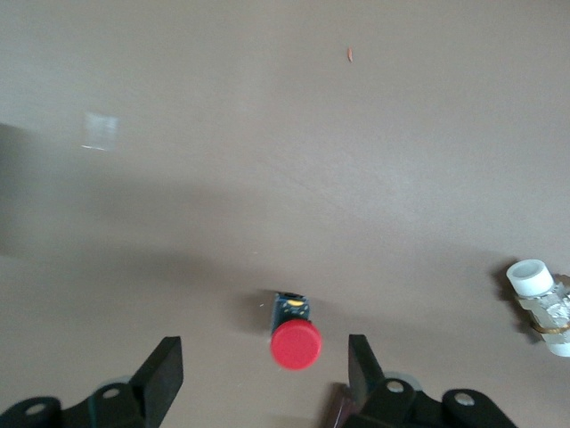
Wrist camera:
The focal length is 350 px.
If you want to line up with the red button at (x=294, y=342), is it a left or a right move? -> right
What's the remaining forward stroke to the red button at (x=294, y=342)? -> roughly 83 mm
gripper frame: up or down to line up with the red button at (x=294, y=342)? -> down
